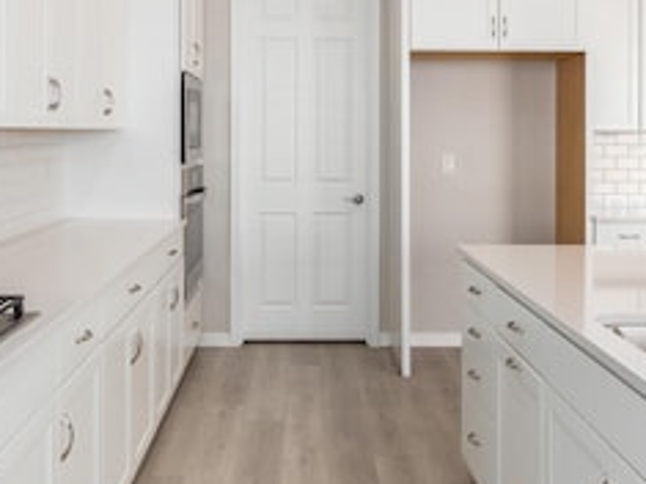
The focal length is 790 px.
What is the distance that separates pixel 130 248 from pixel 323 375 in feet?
5.49

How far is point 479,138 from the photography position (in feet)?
15.9

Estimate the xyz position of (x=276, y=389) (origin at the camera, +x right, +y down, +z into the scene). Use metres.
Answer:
(-0.24, 0.72, 4.12)

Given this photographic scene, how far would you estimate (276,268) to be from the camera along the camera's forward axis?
4.83 m

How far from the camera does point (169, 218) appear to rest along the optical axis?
4009mm

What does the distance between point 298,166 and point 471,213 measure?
3.67ft

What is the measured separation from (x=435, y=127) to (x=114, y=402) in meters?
2.92

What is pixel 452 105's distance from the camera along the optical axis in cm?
480

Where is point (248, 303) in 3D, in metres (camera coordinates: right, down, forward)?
(-0.45, 0.35, 4.86)

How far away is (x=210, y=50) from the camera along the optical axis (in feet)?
15.3

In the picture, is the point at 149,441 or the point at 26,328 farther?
the point at 149,441

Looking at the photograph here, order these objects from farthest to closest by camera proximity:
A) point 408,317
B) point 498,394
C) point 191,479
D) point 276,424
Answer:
point 408,317 → point 276,424 → point 191,479 → point 498,394

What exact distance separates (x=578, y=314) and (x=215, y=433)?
6.83 feet

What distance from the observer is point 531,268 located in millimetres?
2509

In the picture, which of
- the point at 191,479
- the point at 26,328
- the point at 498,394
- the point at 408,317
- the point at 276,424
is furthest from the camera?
the point at 408,317

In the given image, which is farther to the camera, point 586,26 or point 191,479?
point 586,26

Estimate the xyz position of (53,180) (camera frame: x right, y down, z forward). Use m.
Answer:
(-1.31, -0.31, 3.79)

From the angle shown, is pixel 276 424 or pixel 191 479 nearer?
pixel 191 479

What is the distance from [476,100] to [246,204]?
5.10ft

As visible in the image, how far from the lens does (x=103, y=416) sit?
2.39 meters

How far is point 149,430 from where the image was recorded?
3.13 m

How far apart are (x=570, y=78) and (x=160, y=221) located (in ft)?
8.16

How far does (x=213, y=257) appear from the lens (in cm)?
481
